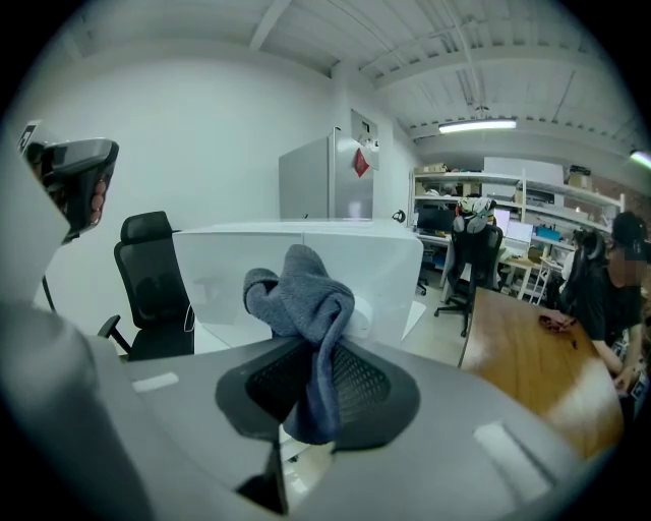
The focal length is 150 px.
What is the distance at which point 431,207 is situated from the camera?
2.926 meters

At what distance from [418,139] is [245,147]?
3596mm

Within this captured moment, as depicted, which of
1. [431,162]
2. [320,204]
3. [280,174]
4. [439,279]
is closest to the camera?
[320,204]

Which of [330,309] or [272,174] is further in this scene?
[272,174]

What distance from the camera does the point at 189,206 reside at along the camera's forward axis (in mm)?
829

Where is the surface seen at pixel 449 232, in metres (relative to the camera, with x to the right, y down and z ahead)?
(2.051, -0.424, 2.114)

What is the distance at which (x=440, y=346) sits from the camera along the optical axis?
108.8 cm

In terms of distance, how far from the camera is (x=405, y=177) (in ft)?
8.121

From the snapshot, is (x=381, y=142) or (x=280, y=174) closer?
(x=280, y=174)

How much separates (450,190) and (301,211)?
138.26 inches

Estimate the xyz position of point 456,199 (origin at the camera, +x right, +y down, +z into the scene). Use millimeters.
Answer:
(2267, -1006, 2079)

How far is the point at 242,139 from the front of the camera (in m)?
0.921

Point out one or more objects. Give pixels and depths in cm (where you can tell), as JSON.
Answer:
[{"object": "cloth", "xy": [303, 300], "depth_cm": 10.0}, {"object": "microwave", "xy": [235, 266]}]

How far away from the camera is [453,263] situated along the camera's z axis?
1342mm

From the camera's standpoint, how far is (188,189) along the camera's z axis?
2.617ft

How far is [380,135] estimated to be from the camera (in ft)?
5.013

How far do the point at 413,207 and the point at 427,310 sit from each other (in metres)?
2.030

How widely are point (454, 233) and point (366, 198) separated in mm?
951
